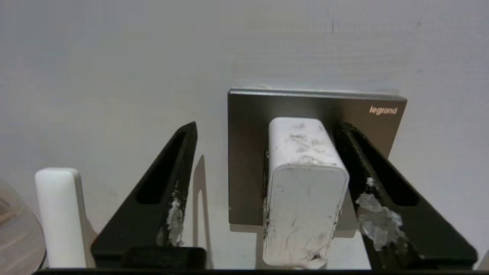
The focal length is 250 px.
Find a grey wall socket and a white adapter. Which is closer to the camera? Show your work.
Grey wall socket: at (248, 153), depth ≈ 14.1 cm
White adapter: at (306, 191), depth ≈ 9.3 cm
Compare the depths: 9.3 < 14.1
Closer to the camera: white adapter
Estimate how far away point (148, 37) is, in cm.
12.4
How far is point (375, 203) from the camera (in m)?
0.084
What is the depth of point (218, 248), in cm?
19.3
